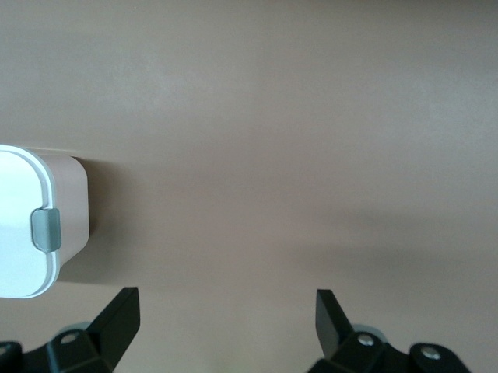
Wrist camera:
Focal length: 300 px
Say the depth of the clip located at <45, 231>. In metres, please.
Estimated at 0.433 metres.
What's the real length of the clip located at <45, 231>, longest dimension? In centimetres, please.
Looks like 6.7 centimetres.
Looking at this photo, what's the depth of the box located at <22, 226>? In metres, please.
0.437 metres, roughly.
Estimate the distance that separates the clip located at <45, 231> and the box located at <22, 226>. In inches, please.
Roughly 1.4 inches in a straight line.
